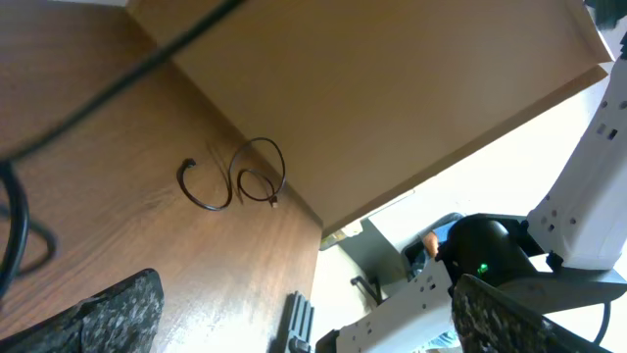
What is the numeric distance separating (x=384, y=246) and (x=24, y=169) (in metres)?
2.86

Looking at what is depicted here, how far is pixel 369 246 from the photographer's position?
3016mm

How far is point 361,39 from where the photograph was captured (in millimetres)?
773

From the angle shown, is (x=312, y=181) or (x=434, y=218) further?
(x=434, y=218)

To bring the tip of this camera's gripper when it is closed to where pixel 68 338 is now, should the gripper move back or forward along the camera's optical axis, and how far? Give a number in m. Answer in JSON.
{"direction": "back", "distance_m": 0.037}

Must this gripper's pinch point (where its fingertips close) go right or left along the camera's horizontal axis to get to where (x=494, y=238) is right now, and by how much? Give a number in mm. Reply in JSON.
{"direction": "right", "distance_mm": 181}

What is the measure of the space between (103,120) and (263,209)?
1.247 feet

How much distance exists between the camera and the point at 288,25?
0.79 meters

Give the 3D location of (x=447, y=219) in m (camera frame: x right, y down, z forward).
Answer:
(1.129, 0.357, 2.690)

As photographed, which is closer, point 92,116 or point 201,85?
point 92,116

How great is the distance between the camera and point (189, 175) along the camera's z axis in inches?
25.35

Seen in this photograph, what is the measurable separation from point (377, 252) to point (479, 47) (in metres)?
2.52

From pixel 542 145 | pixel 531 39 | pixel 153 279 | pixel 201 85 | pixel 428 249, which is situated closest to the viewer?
pixel 153 279

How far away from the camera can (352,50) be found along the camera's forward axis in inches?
31.00

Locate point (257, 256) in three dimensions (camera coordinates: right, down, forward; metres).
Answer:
(-0.119, 0.166, 0.664)

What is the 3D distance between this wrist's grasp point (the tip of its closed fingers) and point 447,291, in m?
0.29

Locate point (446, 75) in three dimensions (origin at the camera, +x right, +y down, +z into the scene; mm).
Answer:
(325, -248, 778)

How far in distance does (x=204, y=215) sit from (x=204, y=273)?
0.398 feet

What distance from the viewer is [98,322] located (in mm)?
66

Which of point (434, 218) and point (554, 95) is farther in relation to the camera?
point (434, 218)

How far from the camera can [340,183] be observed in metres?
0.95

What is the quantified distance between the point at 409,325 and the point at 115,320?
352 millimetres

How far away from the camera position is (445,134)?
2.758 feet

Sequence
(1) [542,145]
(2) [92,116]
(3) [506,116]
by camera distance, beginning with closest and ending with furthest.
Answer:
1. (2) [92,116]
2. (3) [506,116]
3. (1) [542,145]

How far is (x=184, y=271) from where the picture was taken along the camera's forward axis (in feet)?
1.66

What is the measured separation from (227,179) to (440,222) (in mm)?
2391

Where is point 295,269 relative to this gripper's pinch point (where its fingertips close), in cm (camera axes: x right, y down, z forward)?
(-4.3, 18.1, 64.8)
